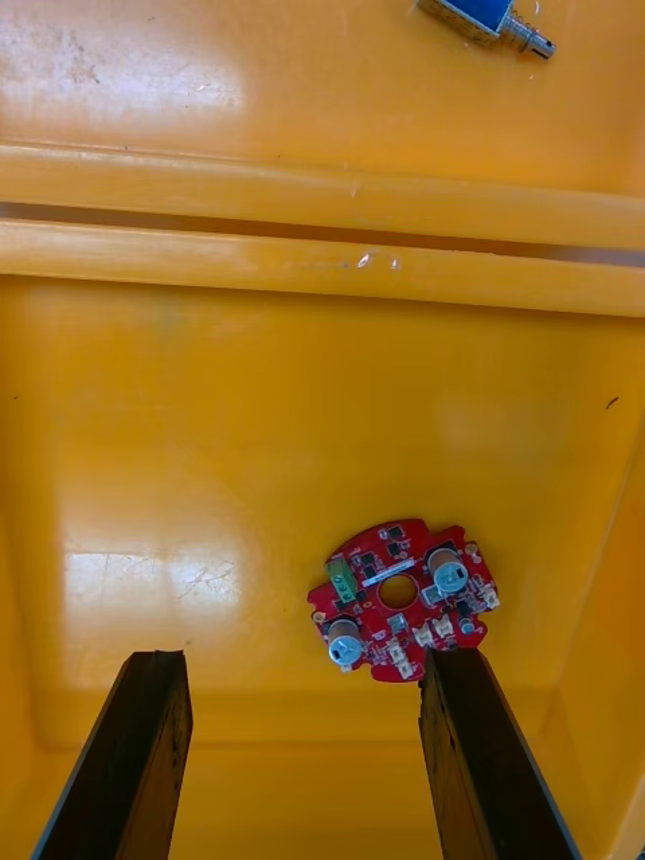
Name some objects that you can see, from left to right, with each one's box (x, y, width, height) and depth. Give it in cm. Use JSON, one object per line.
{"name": "yellow plastic bin", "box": [0, 0, 645, 860], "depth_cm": 15.3}
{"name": "red circuit board", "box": [308, 519, 191, 164], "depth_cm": 24.6}

